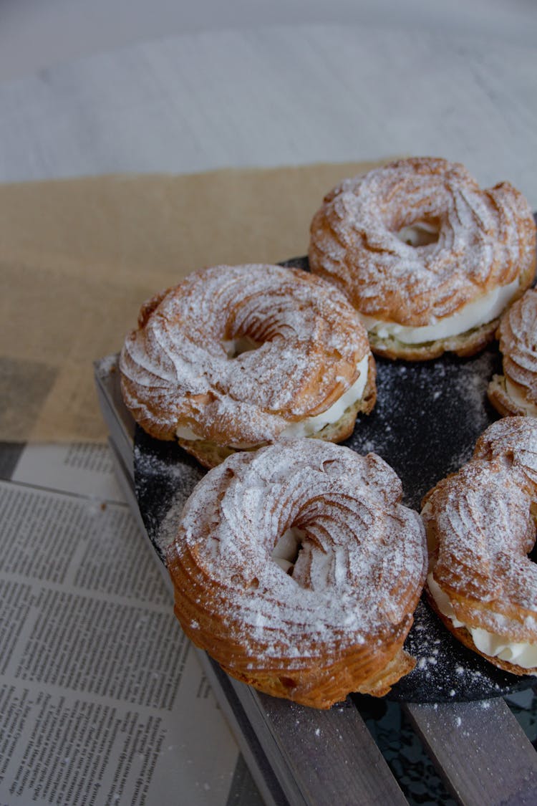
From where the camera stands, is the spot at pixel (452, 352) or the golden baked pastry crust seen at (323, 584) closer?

the golden baked pastry crust seen at (323, 584)

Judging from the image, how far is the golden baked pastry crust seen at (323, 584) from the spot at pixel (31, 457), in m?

~0.214 m

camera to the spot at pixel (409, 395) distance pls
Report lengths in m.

~0.518 m

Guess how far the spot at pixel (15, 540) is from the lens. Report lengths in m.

~0.563 m

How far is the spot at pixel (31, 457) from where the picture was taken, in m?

~0.598 m

